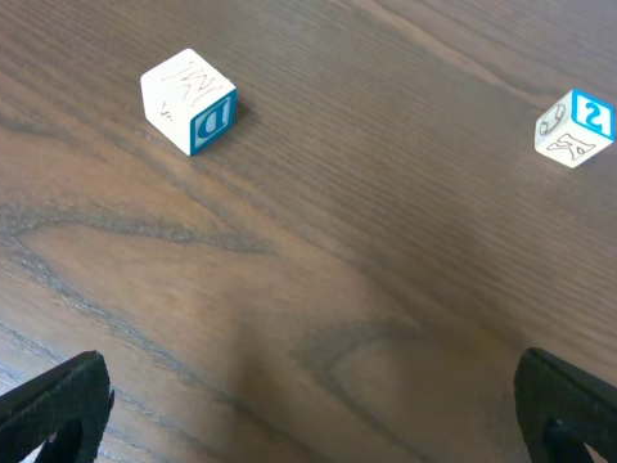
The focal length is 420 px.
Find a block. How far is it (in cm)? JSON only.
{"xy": [188, 94], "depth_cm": 17.6}
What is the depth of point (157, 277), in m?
0.17
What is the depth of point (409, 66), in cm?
26.6
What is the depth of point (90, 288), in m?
0.17
